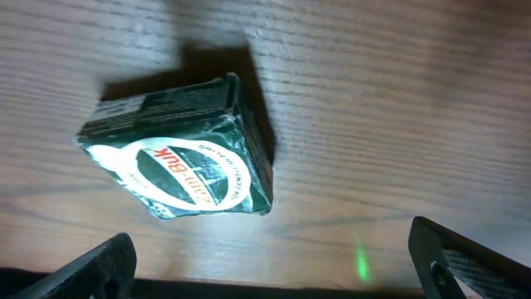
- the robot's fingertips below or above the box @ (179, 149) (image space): below
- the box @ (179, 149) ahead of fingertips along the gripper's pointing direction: 1.6 centimetres
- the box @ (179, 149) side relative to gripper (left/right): left
